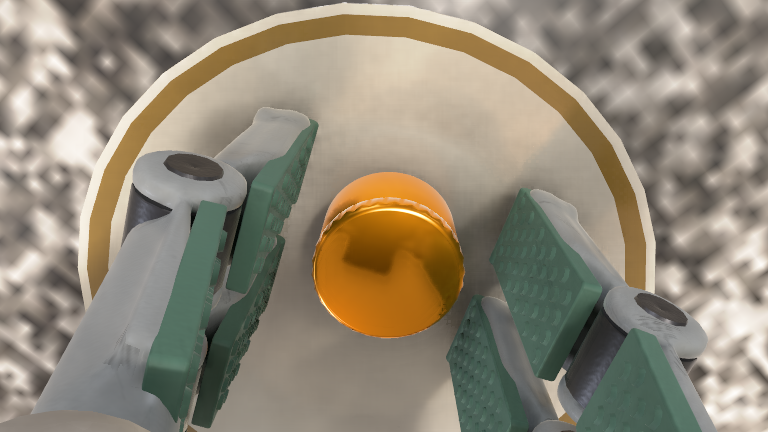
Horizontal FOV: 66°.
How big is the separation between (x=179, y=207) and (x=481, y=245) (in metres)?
0.092

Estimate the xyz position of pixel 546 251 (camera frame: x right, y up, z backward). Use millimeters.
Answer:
(31, -7, -112)

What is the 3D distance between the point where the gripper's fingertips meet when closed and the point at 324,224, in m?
0.020

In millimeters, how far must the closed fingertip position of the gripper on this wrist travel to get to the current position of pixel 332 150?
36

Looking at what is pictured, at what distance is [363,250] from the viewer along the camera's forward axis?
0.126 metres

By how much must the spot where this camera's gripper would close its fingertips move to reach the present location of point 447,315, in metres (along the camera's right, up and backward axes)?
(0.017, -0.013, -0.032)

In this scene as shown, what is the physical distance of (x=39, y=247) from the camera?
163mm

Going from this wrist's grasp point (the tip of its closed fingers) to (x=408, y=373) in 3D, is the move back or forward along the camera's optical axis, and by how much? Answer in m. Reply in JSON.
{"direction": "forward", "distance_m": 0.039}

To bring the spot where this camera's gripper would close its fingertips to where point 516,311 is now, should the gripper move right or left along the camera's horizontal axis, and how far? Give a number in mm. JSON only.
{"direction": "right", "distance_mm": 26}

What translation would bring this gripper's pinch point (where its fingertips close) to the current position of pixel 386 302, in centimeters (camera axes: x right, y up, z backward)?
(0.0, -0.5, -0.3)

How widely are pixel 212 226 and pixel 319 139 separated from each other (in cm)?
7.1

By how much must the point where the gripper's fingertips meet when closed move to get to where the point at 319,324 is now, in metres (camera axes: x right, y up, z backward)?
(-0.018, -0.015, -0.033)

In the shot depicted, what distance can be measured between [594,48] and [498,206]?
44 mm

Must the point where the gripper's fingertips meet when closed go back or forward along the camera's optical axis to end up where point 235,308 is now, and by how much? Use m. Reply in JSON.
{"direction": "back", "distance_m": 0.017}

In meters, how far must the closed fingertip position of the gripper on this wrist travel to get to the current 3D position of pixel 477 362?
0.027

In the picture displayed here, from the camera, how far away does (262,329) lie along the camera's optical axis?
16.2 centimetres

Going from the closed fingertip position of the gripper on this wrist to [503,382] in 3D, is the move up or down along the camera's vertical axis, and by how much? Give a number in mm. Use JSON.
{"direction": "down", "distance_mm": 19}

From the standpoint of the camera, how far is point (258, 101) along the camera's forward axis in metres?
0.134

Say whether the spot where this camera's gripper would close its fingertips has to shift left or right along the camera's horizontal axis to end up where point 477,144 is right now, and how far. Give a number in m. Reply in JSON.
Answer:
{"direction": "right", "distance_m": 0.022}

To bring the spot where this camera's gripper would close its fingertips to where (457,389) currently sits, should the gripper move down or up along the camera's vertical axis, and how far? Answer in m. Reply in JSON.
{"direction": "down", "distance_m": 0.026}
